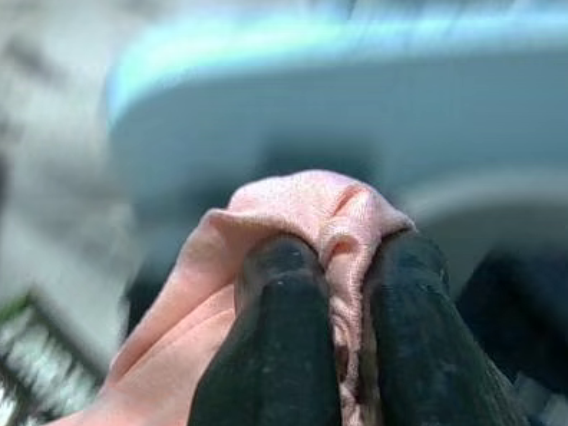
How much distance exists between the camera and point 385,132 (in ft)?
0.762

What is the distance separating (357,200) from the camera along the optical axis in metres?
0.093

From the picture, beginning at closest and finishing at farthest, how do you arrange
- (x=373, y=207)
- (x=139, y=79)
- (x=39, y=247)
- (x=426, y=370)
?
1. (x=426, y=370)
2. (x=373, y=207)
3. (x=139, y=79)
4. (x=39, y=247)

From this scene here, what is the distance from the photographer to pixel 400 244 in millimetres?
85

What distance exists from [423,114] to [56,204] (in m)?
0.796

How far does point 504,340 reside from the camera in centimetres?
27.0

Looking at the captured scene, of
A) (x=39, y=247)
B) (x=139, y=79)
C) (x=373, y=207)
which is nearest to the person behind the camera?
(x=373, y=207)

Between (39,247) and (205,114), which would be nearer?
(205,114)

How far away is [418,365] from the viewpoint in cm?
6.1

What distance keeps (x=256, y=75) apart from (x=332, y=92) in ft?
0.098

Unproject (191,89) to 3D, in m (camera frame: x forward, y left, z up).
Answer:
(0.199, 0.032, 0.042)

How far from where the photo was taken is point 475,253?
26.6cm

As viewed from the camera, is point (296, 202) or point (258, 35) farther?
point (258, 35)

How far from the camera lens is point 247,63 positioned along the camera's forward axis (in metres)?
0.200

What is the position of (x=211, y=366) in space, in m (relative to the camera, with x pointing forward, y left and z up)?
(0.067, 0.008, -0.018)

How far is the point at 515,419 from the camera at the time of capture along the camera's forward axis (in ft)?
0.197

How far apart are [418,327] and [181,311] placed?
0.206 feet

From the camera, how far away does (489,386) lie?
0.060 meters

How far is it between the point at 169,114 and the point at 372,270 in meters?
0.141

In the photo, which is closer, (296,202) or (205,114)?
(296,202)

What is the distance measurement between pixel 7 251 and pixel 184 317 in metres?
0.845

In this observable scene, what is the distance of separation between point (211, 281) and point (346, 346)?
0.041 m

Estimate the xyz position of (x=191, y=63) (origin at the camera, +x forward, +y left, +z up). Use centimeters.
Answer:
(19.9, 3.2, 5.1)
